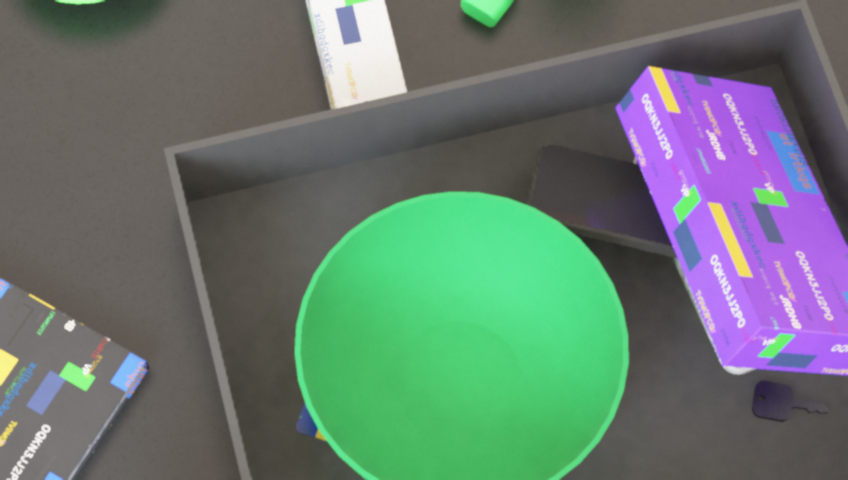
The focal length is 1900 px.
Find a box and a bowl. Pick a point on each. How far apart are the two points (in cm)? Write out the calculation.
Box: pixel (743, 220), depth ≈ 107.2 cm
Bowl: pixel (461, 343), depth ≈ 114.6 cm
Offset in the image plane ≈ 17.4 cm
Depth offset = 114.6 - 107.2 = 7.4 cm
Total distance = √(offset in the image plane² + depth offset²) = √(17.4² + 7.4²) = 18.9 cm
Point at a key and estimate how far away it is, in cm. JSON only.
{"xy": [779, 402], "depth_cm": 113.6}
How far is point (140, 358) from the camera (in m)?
1.134
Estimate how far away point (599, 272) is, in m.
1.094
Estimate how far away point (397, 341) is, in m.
1.145
